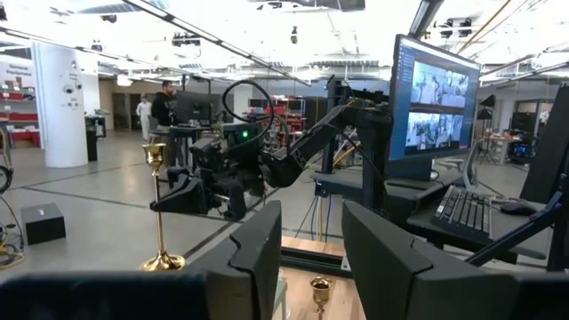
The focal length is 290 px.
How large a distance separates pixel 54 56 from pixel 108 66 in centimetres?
95.3

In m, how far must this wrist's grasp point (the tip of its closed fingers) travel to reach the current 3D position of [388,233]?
0.036

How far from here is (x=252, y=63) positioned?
568.9cm

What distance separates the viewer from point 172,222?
10.448 ft

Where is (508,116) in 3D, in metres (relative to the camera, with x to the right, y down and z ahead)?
(4.206, -0.870, 5.421)

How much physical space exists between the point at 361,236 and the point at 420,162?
1.163 metres

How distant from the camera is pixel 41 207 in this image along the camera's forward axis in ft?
9.294

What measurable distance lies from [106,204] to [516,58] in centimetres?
688.8

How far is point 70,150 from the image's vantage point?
4.942 m

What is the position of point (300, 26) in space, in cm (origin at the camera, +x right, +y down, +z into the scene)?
(24.0, -250.7, 527.3)

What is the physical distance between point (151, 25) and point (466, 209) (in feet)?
19.739

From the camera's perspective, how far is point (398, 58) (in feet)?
2.785

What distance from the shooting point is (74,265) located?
2.251 meters

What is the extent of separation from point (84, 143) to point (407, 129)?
227.64 inches

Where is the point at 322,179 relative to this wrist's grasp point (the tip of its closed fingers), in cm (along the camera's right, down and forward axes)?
(13.6, 4.9, 108.4)

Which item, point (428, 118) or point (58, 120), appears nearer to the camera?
point (428, 118)

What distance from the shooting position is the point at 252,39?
545.1cm

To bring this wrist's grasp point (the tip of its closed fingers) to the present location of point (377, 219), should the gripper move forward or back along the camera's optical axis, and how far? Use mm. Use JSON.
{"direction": "back", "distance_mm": 21}

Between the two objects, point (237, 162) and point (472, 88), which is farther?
point (472, 88)

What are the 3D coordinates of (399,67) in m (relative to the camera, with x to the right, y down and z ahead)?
(0.337, -0.286, 0.858)

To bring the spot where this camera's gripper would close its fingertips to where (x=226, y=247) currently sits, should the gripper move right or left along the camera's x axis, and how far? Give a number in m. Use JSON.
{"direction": "left", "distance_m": 0.025}

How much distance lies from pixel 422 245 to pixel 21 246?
3.391 meters

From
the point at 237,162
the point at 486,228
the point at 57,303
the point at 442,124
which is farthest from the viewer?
the point at 442,124

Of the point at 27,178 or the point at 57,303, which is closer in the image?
the point at 57,303

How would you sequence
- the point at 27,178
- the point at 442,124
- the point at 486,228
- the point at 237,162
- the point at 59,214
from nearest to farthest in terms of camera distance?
the point at 237,162 < the point at 486,228 < the point at 442,124 < the point at 59,214 < the point at 27,178

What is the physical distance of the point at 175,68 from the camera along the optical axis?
18.359 feet

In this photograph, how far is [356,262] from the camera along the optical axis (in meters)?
0.091
